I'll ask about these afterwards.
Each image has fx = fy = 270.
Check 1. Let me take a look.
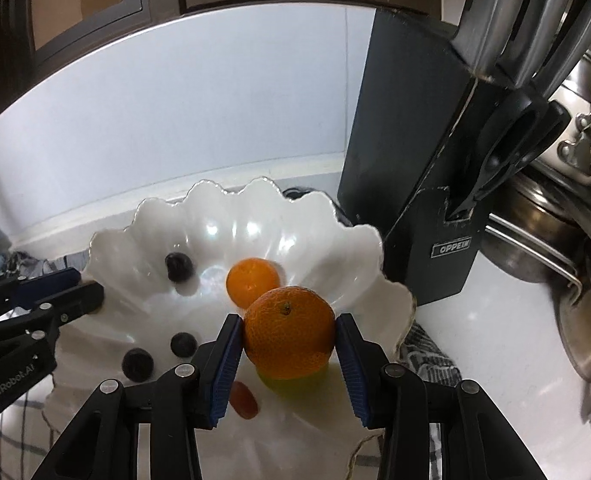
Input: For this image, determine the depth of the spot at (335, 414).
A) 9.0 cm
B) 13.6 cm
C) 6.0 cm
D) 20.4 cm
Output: B
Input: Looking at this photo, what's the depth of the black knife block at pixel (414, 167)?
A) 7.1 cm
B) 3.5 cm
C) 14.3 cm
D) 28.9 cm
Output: C
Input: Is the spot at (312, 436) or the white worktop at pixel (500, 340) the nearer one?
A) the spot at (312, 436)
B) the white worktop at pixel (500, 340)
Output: A
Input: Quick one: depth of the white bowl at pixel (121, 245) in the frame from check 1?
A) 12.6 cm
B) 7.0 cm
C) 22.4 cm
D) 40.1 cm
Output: C
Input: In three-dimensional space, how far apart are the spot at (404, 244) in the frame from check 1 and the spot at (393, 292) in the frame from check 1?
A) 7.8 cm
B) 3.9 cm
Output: B
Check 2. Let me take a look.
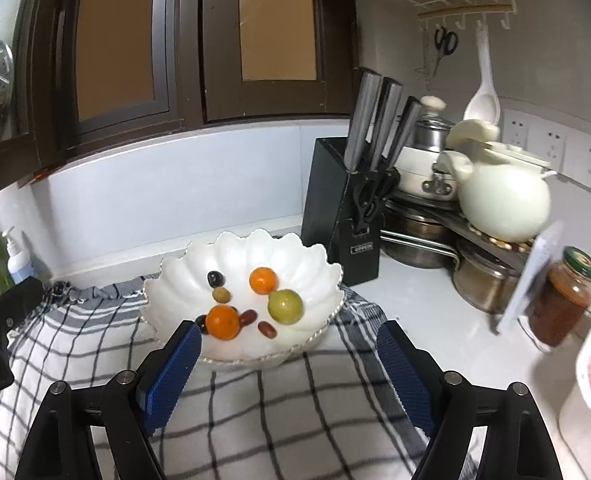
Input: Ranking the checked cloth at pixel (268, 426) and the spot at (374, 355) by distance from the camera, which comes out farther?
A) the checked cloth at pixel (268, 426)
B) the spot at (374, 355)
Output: B
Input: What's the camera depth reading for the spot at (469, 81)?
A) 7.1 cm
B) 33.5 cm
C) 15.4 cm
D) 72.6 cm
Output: B
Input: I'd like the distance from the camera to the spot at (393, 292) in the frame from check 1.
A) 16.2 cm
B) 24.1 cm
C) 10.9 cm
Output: A
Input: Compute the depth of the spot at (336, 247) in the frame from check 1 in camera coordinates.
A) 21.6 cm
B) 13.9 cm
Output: A
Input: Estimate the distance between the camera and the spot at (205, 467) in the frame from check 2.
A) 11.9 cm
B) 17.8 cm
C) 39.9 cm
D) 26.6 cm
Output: B
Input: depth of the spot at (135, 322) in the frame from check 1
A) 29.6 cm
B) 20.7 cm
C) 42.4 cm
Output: B
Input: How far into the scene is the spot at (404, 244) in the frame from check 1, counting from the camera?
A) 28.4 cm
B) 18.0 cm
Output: B
